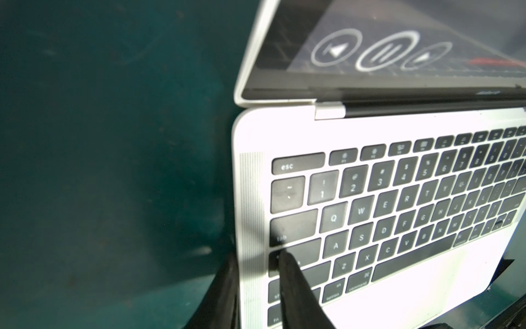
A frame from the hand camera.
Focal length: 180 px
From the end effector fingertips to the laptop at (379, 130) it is 86 millimetres.
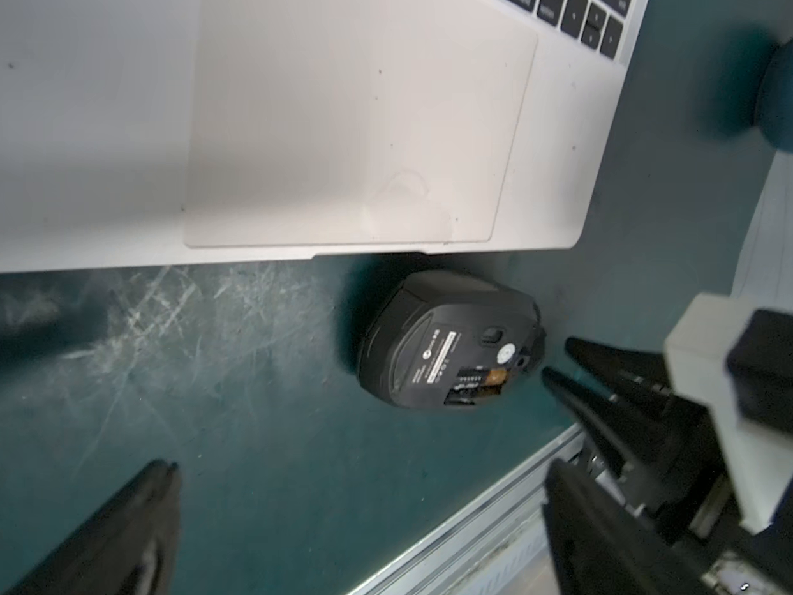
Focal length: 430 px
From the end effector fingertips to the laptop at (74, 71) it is 106 millimetres.
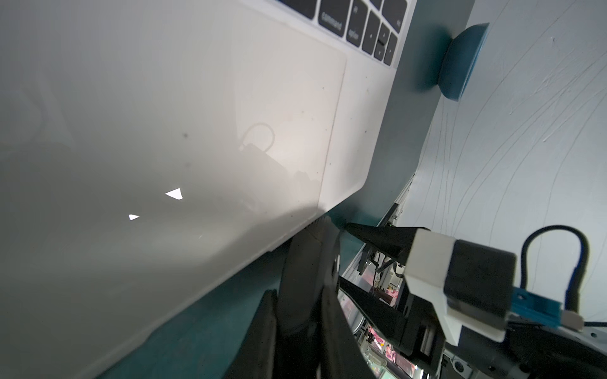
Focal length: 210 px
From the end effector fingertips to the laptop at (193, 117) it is 83 millimetres.
